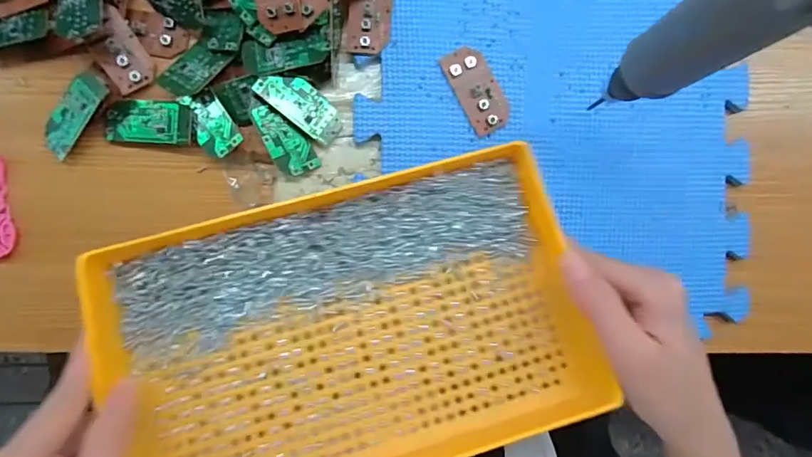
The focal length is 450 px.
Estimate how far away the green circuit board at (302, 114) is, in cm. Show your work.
Opposite edges: (262, 76), (336, 136)
True span ≈ 6.5 cm
Span in pixels = sqrt((336 - 262)^2 + (136 - 76)^2) = 95 px
Distance from the camera = focal length * true span / span in pixels = 450 * 6.5 / 95 = 30.8 cm
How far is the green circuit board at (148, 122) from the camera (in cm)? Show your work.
Opposite edges: (105, 120), (191, 123)
True span ≈ 5.8 cm
Span in pixels = sqrt((191 - 105)^2 + (123 - 120)^2) = 86 px
Distance from the camera = focal length * true span / span in pixels = 450 * 5.8 / 86 = 30.3 cm
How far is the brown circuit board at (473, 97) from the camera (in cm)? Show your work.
Opposite edges: (455, 50), (497, 129)
True span ≈ 6.2 cm
Span in pixels = sqrt((497 - 455)^2 + (129 - 50)^2) = 89 px
Distance from the camera = focal length * true span / span in pixels = 450 * 6.2 / 89 = 31.3 cm
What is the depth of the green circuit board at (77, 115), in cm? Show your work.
Opposite edges: (98, 73), (48, 149)
True span ≈ 6.1 cm
Span in pixels = sqrt((98 - 48)^2 + (149 - 73)^2) = 91 px
Distance from the camera = focal length * true span / span in pixels = 450 * 6.1 / 91 = 30.2 cm
